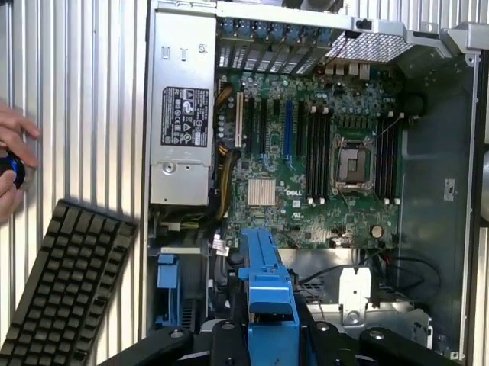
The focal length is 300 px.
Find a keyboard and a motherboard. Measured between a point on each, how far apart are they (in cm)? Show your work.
Keyboard: at (87, 243), depth ≈ 45.1 cm
Motherboard: at (316, 136), depth ≈ 50.0 cm
Gap in the image plane ≈ 39.5 cm
Depth gap = 50.0 - 45.1 = 4.9 cm
Total distance = √(gap in the image plane² + depth gap²) = √(39.5² + 4.9²) = 39.8 cm
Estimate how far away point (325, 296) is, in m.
0.457
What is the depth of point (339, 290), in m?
0.434
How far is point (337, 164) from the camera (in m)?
0.507
